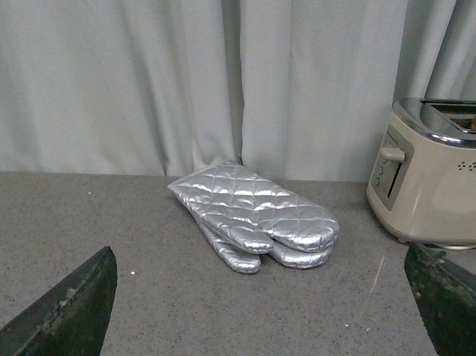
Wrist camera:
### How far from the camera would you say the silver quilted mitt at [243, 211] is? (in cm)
Roughly 55.0 centimeters.

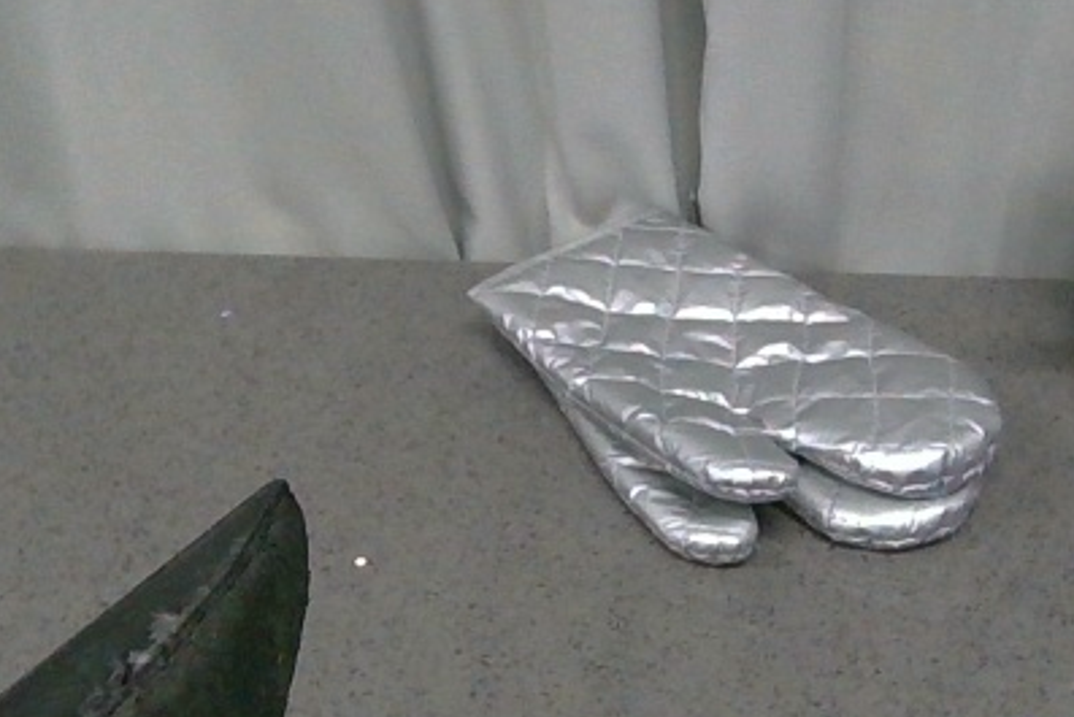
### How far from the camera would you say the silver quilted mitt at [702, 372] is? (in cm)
Roughly 55.1 centimeters.

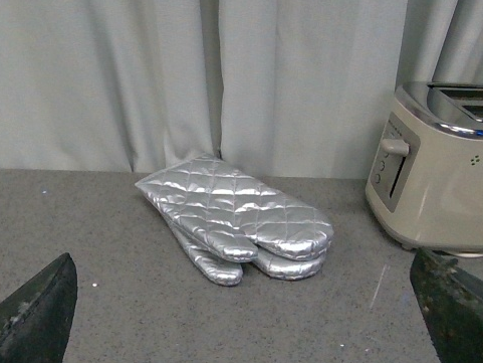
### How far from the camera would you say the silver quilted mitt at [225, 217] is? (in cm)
Roughly 54.3 centimeters.

